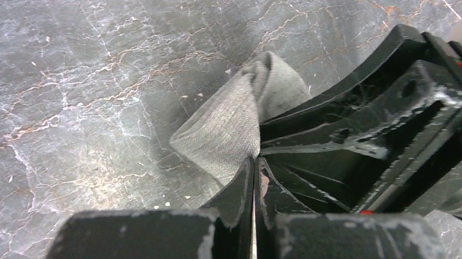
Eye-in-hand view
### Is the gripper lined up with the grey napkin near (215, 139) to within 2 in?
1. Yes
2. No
1

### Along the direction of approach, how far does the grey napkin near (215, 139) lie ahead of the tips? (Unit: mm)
12 mm

